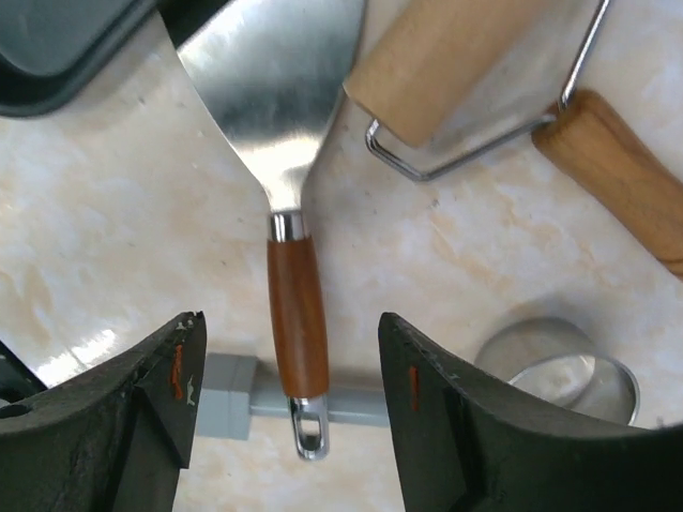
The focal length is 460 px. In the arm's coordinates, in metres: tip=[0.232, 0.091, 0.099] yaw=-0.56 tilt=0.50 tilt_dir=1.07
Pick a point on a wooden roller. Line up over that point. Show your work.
Wooden roller: pixel (446, 40)
Spot straight below the gripper: (296, 255)
Gap right in the picture: about 0.053 m
Gap up in the picture: about 0.086 m
Picture right, in the arm's axes = (cos(yaw), sin(yaw)) = (cos(-0.56), sin(-0.56)) = (0.847, -0.531)
Picture up, in the arm's axes = (-sin(yaw), cos(yaw)) = (0.531, 0.847)
Move = gap right * picture right + gap up * picture up = 0.053 * (0.847, -0.531) + 0.086 * (0.531, 0.847) = (0.091, 0.045) m
Target = tip + move = (0.232, 0.091) + (0.091, 0.045) = (0.323, 0.136) m
Length of the move = sqrt(0.091^2 + 0.045^2) = 0.102 m
Lined up before moving (within 0.02 m)? 0.102 >= 0.02, so no
